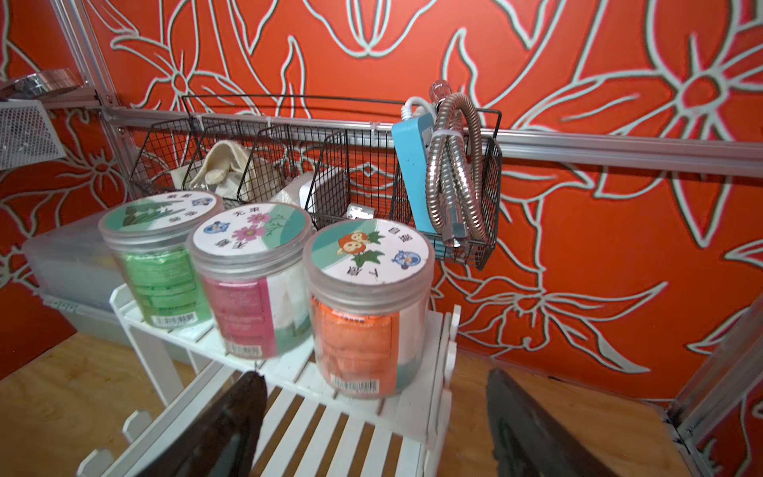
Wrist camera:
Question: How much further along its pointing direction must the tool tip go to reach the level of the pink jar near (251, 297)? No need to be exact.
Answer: 8 centimetres

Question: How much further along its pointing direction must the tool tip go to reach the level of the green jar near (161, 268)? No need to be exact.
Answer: 11 centimetres

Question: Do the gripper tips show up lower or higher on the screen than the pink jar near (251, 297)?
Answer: lower

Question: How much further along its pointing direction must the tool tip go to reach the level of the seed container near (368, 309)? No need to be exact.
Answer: 5 centimetres

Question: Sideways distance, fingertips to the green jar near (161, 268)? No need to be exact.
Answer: left by 16 centimetres

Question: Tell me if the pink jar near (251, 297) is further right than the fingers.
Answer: nope

